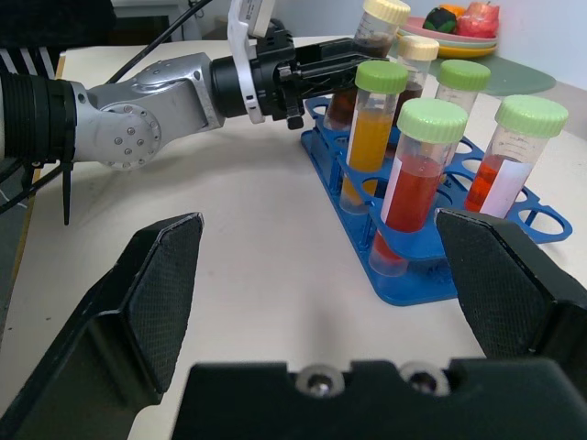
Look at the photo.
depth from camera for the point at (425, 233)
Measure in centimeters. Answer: 21.9 centimeters
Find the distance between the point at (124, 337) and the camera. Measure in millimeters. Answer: 62 millimeters
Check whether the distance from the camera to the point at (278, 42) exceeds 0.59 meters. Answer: no
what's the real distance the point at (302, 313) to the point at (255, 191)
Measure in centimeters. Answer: 13.3 centimeters
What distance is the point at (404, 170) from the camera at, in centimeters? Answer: 19.6 centimeters
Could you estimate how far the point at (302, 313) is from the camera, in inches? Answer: 8.9 inches
